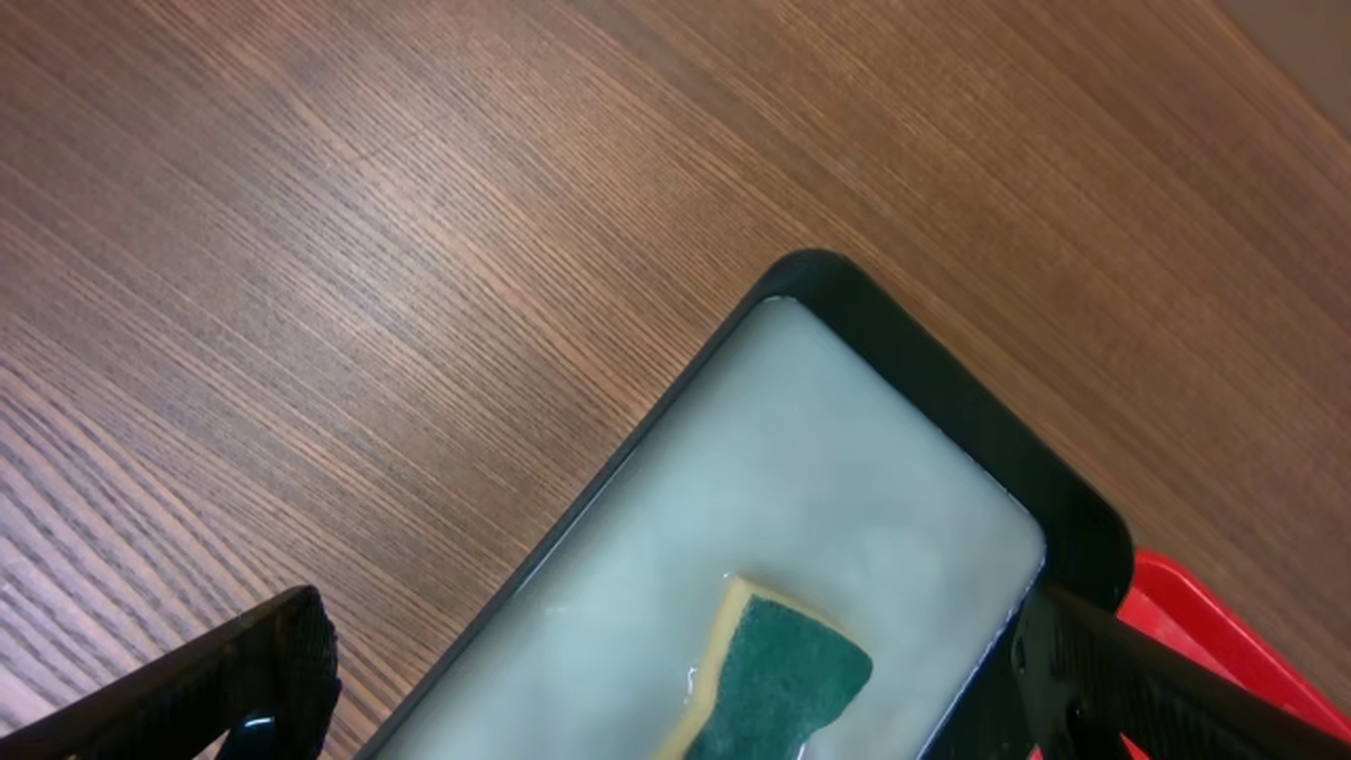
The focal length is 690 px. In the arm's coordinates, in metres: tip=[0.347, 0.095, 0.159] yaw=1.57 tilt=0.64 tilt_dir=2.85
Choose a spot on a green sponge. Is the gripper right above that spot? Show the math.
Green sponge: pixel (786, 672)
Spot straight below the gripper: (581, 536)
Error right in the picture ≈ 0.071 m
Error up in the picture ≈ -0.046 m
Picture right, in the arm's axes = (cos(yaw), sin(yaw)) = (cos(1.57), sin(1.57)) = (0.001, 1.000)
Picture up, in the arm's axes = (-sin(yaw), cos(yaw)) = (-1.000, 0.001)
Move = error right · picture right + error up · picture up = 0.071 · (0.001, 1.000) + (-0.046) · (-1.000, 0.001) = (0.046, 0.071) m
Target = tip + move = (0.347, 0.095) + (0.046, 0.071) = (0.393, 0.166) m
Length of the move = √(0.046² + 0.071²) = 0.085 m
Lined up (within 0.02 m)? 0.085 ≥ 0.02, so no
